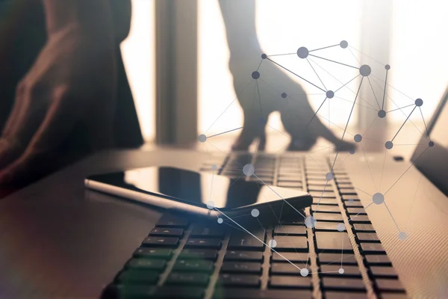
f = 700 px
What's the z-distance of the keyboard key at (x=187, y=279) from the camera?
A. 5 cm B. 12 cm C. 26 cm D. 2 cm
C.
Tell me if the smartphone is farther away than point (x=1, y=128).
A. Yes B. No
B.
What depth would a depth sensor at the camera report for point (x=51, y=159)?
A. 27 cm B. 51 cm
B.
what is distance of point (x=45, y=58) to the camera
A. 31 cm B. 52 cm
B.
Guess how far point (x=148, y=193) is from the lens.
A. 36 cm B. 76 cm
A.
